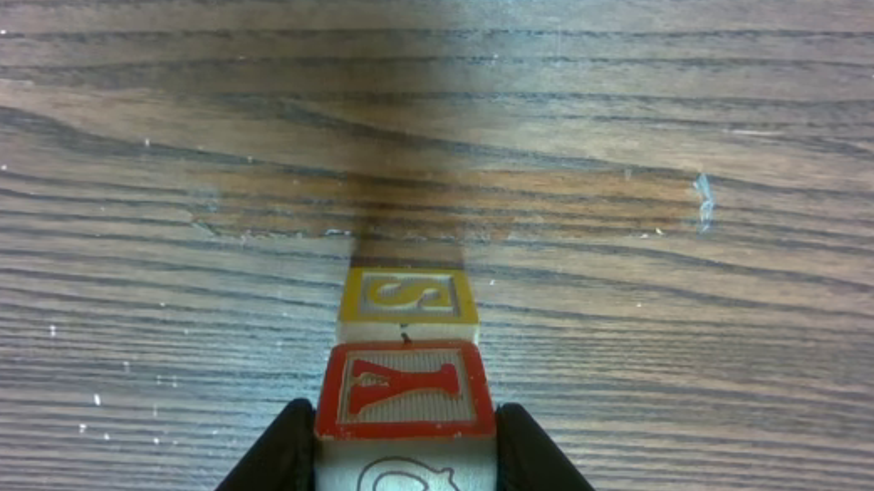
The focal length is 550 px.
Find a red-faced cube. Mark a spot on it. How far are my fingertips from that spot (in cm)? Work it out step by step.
Where the fingertips would meet: pixel (421, 430), depth: about 9.5 cm
Red-faced cube: pixel (403, 386), depth: about 9.1 cm
Ahead = object depth - fingertip depth = 9.1 - 9.5 = -0.4 cm
Right of the fingertips: about -0.3 cm
Down from the fingertips: about -0.9 cm
Straight-line distance = sqrt(ahead^2 + right^2 + down^2) = sqrt((-0.4)^2 + (-0.3)^2 + (-0.9)^2) = 1.0 cm
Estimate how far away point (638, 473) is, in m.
0.166
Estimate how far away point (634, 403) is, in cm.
15.8
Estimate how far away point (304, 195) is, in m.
0.134
